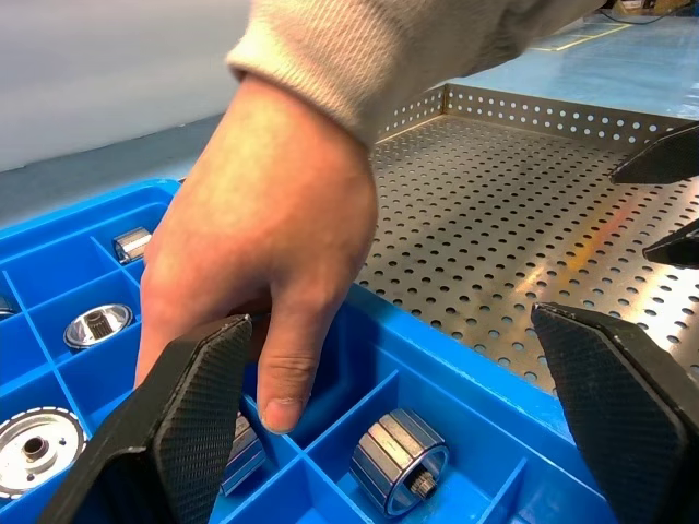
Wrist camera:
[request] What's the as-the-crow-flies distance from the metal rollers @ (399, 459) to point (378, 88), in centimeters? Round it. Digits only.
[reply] 12
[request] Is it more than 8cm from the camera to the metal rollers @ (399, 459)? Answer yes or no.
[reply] yes
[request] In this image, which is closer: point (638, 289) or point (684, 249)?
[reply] point (684, 249)
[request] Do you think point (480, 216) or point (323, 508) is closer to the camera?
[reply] point (323, 508)
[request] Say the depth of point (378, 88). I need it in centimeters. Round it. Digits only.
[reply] 12
